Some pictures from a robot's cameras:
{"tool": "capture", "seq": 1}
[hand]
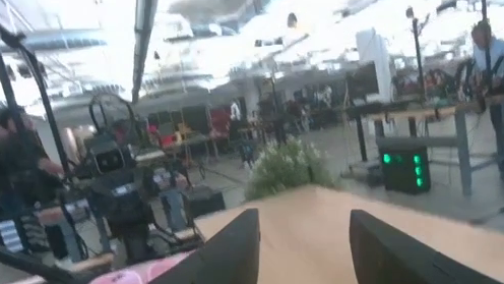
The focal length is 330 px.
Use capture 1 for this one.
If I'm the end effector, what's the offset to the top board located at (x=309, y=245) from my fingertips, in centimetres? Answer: Right by 1.8 centimetres, down by 10.9 centimetres, forward by 16.0 centimetres.
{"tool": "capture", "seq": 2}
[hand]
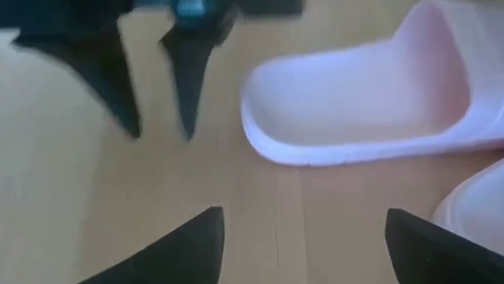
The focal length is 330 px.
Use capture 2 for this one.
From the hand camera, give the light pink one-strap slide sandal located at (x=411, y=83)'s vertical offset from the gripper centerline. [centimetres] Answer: Up by 3.2 centimetres.
